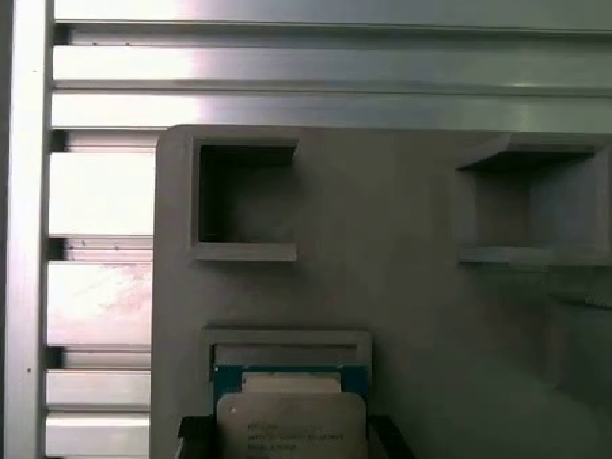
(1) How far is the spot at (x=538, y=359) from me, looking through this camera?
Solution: approximately 20.1 cm
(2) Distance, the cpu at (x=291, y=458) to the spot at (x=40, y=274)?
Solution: approximately 11.2 cm
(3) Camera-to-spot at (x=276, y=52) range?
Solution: approximately 20.1 cm
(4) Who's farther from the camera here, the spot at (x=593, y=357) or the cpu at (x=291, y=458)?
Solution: the spot at (x=593, y=357)
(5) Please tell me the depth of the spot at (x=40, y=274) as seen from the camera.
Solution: approximately 18.9 cm
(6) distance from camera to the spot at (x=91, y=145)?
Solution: approximately 19.5 cm
